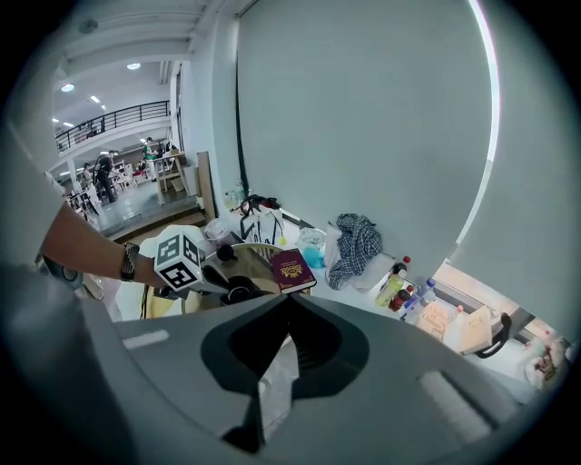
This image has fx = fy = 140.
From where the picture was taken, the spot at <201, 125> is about 1242mm away.
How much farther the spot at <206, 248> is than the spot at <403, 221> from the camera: 374mm.
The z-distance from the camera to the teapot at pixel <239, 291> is 376mm.
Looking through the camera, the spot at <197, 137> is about 1509mm away.
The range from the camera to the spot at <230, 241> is 1362mm.
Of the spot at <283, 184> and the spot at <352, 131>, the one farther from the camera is the spot at <283, 184>.
